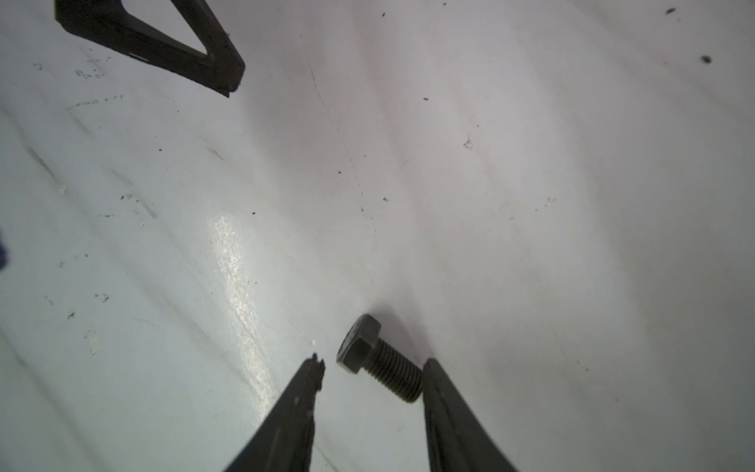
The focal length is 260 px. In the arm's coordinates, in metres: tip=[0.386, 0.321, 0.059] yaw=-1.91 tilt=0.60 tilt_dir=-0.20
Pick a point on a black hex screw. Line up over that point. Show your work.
Black hex screw: pixel (378, 362)
Where the gripper would land: (370, 353)
Gap right in the image ≈ 0.004 m
Gap up in the image ≈ -0.005 m
Image right, in the arm's axes = (cos(yaw), sin(yaw)) = (cos(-1.91), sin(-1.91)) = (-0.333, -0.943)
Image up, in the arm's axes = (-sin(yaw), cos(yaw)) = (0.943, -0.333)
Move = gap right × image right + gap up × image up = 0.004 × (-0.333, -0.943) + (-0.005) × (0.943, -0.333) = (-0.006, -0.002) m
Goal = tip + move = (0.386, 0.321) + (-0.006, -0.002) = (0.380, 0.319) m
Distance to move = √((-0.006)² + (-0.002)²) = 0.006 m
Already lined up (within 0.02 m)? 0.006 < 0.02, so yes
